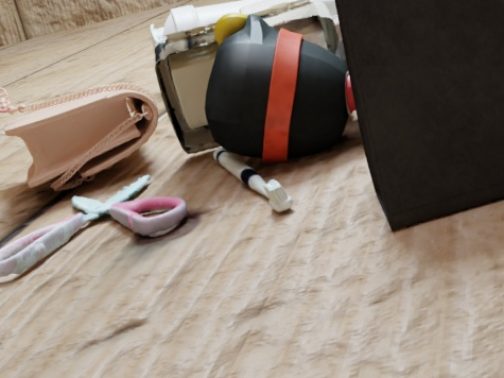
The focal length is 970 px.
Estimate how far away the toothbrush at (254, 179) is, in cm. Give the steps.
Edges: (218, 148), (291, 209)
Actual size parallel to the image plane ≈ 6.4 cm
Apparent size = √((291 - 218)² + (209 - 148)²) = 95 px
Distance from the camera = focal length × actual size / apparent size = 970 × 6.4 / 95 = 65.3 cm
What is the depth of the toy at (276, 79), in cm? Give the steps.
Edges: (260, 17), (261, 159)
Actual size parallel to the image plane ≈ 10.2 cm
Apparent size = √((261 - 260)² + (159 - 17)²) = 142 px
Distance from the camera = focal length × actual size / apparent size = 970 × 10.2 / 142 = 69.7 cm
